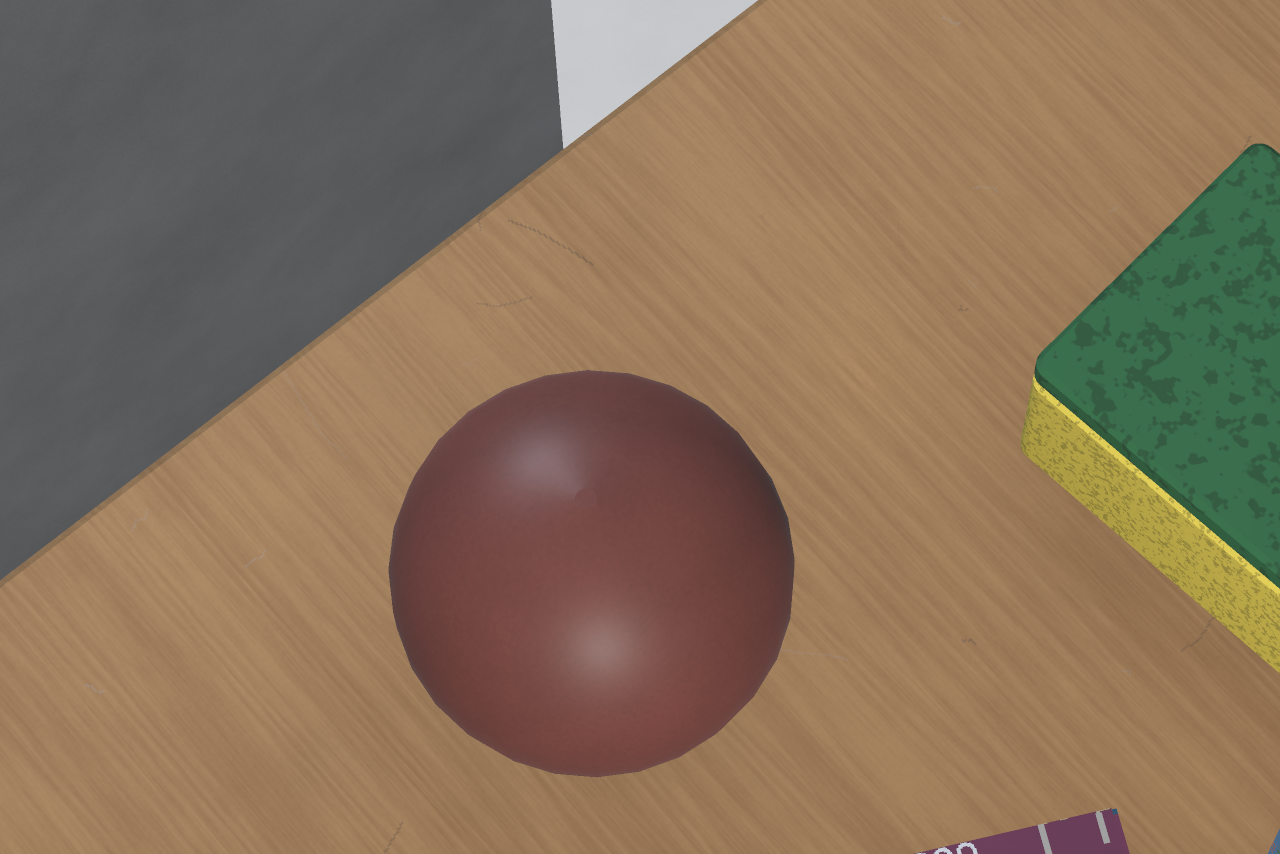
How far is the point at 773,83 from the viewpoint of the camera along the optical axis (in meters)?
0.696

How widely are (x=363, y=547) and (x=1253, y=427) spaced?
6.12 inches

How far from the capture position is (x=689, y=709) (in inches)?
23.76

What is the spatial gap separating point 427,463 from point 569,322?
70 millimetres

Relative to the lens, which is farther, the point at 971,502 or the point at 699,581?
the point at 971,502

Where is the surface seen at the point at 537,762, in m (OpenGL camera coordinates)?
(-0.017, -0.054, -0.614)

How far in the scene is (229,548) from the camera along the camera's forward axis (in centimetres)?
66.3

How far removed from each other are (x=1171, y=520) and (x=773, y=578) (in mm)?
73

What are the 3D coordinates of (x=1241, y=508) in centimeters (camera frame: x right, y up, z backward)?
(9.9, -1.3, -62.1)

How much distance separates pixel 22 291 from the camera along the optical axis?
1110 mm

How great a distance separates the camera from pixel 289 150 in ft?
3.813

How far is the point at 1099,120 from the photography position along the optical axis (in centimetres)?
69.2

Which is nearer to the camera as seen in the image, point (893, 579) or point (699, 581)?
point (699, 581)

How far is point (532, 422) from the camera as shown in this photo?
0.604 metres

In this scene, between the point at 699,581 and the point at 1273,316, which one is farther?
the point at 1273,316

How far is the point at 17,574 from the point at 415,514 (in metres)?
0.090

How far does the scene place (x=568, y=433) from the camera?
0.600 metres

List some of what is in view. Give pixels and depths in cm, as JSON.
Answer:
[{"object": "ball", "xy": [591, 573], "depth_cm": 59.1}]
